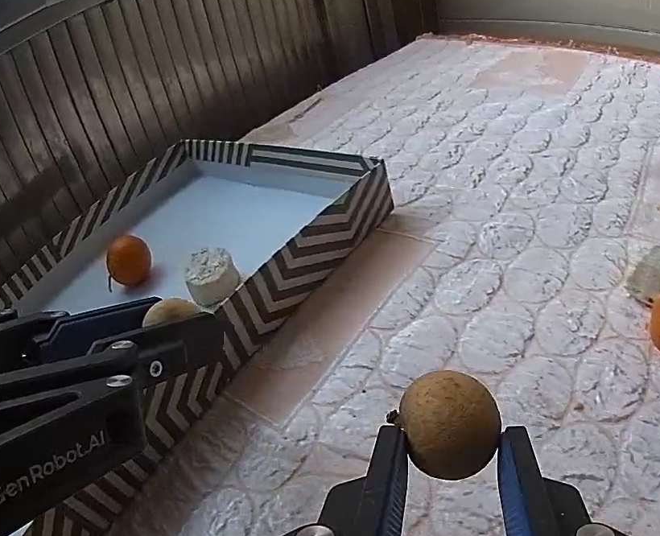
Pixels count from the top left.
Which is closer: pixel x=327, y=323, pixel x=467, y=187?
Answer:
Pixel x=327, y=323 is closer.
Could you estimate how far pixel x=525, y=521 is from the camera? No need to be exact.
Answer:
I'd estimate 7 cm.
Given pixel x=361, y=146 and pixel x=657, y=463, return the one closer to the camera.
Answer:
Pixel x=657, y=463, I think.
